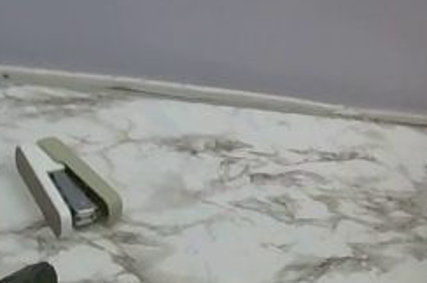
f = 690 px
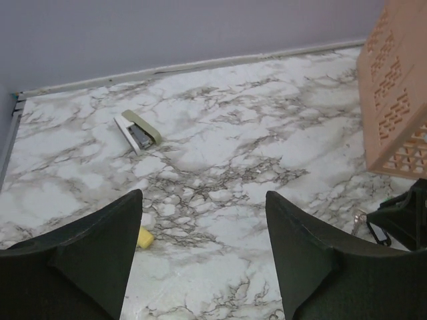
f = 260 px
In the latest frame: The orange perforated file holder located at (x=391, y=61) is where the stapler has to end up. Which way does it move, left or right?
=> Right.
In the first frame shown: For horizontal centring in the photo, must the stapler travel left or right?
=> Right.
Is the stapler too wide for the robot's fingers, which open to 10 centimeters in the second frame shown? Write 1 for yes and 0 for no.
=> 0
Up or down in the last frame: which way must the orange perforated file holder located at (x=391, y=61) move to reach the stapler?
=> Down.
